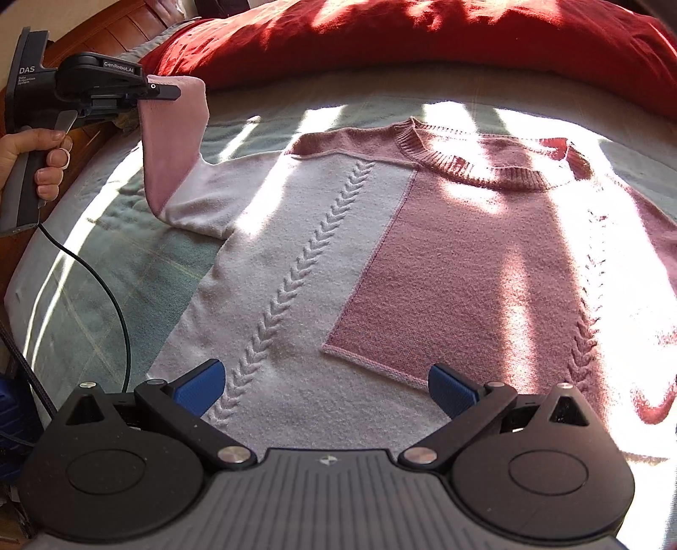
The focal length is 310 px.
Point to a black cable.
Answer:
(115,304)

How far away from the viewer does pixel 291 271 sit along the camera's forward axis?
27.0 centimetres

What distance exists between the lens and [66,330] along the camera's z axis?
1.219 ft

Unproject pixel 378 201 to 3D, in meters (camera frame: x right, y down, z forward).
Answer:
(0.048, -0.084, 0.286)

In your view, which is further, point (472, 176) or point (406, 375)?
point (472, 176)

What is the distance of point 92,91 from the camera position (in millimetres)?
179

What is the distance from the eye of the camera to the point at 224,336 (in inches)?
10.26

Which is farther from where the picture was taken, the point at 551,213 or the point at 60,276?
the point at 60,276

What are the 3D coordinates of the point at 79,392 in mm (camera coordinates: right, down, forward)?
(-75, 31, 70)

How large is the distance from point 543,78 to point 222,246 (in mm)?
535

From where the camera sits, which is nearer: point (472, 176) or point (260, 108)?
point (472, 176)

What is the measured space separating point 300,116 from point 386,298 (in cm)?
36.6

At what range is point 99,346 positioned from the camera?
0.322m

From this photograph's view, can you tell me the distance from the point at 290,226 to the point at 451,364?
7.71 inches

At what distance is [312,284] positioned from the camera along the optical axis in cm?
25.6

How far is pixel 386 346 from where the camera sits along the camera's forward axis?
0.208 meters

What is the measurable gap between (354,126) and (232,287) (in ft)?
0.876

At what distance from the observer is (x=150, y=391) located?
3.14 inches
